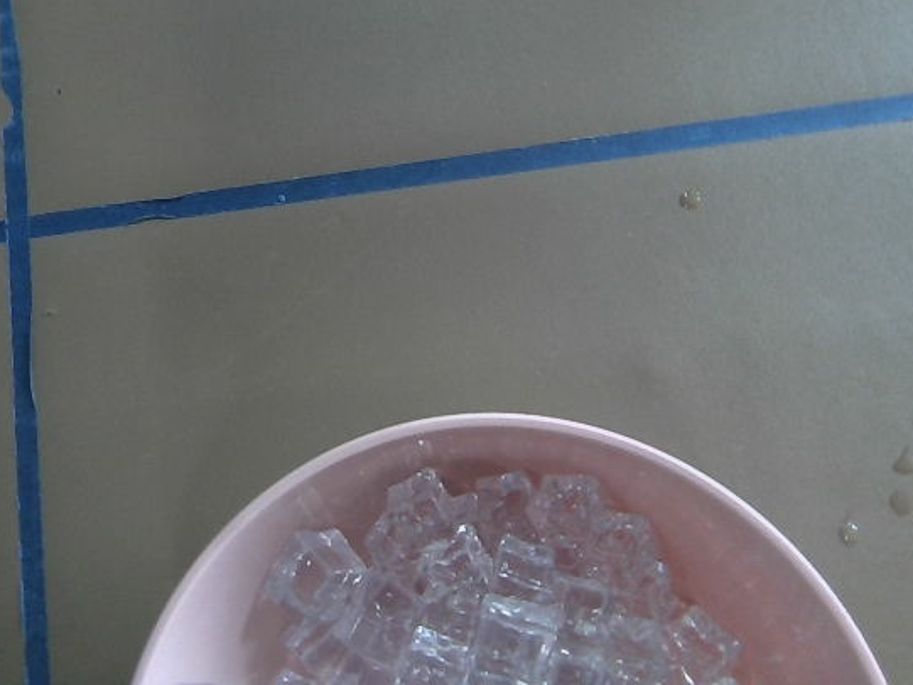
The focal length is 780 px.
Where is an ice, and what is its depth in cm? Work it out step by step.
Position in the image: (517, 630)
Edges: (477, 636), (551, 651)
Size in the image = √((551 - 477)² + (651 - 636)²) = 76 px
Actual size ≈ 2.4 cm
Distance = focal length · actual size / size in the image = 780 · 2.4 / 76 = 24.6 cm
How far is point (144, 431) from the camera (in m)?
0.316
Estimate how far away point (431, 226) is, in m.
0.317
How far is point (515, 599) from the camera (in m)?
0.254
